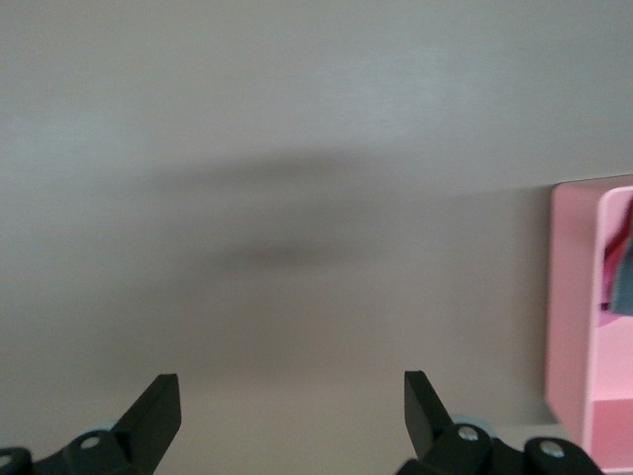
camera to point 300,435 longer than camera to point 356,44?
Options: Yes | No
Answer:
Yes
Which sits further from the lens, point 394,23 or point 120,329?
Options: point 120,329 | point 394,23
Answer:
point 120,329
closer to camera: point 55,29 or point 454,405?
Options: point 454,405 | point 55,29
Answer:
point 55,29
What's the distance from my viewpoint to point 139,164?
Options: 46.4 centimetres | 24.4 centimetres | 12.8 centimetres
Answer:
46.4 centimetres
